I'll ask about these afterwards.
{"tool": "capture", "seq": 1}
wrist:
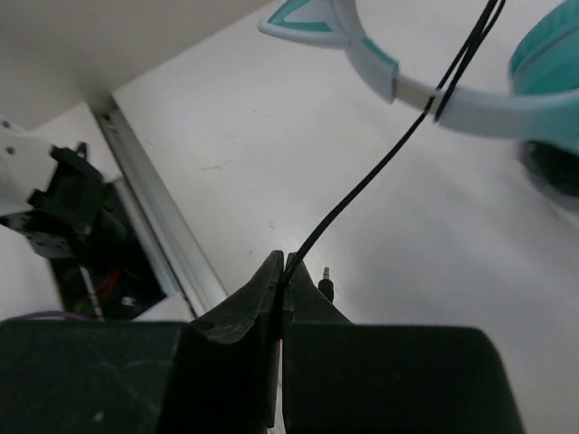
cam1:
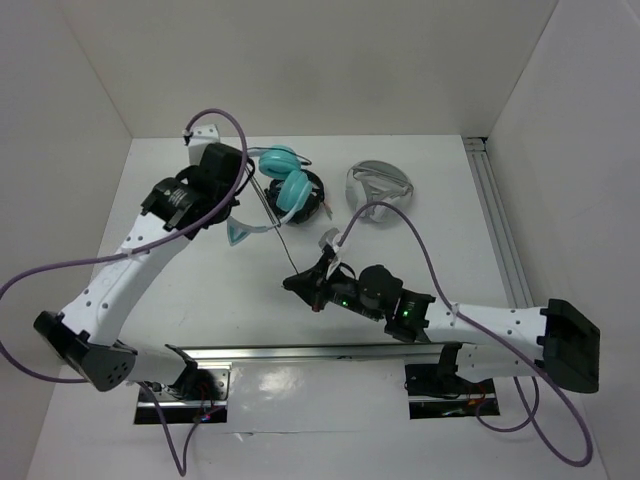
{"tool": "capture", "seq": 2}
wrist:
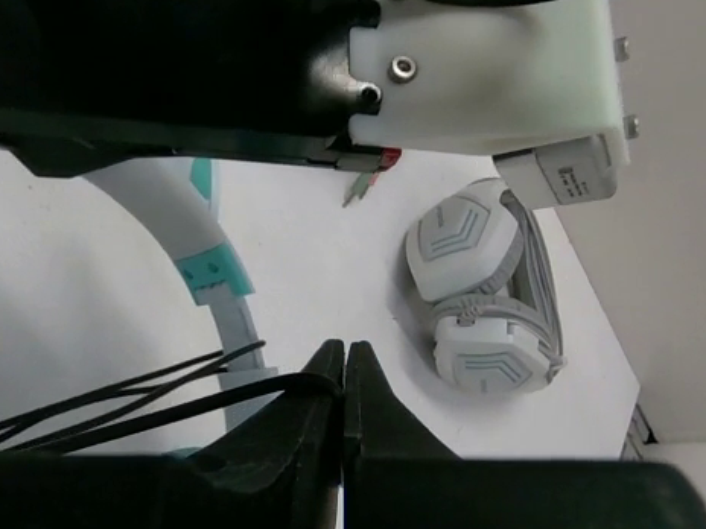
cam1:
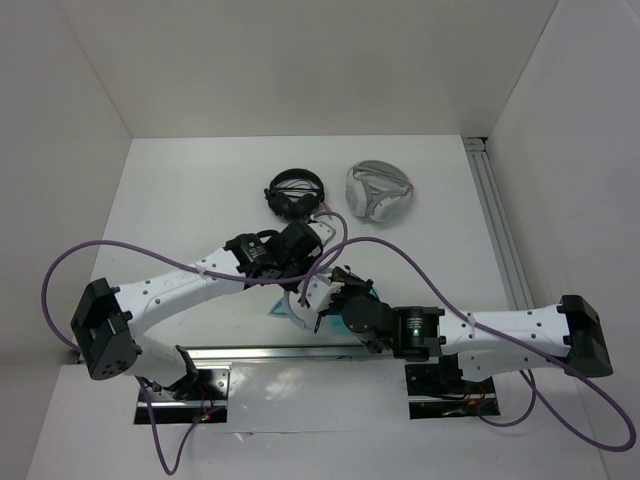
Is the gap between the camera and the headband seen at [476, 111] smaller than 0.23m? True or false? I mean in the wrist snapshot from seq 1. true
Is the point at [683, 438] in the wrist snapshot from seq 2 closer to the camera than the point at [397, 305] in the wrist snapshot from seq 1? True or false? false
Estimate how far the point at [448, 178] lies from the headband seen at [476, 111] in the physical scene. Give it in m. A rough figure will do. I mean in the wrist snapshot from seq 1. 0.26m
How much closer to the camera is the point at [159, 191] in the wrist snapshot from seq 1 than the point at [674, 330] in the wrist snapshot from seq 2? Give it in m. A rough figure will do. 0.25m
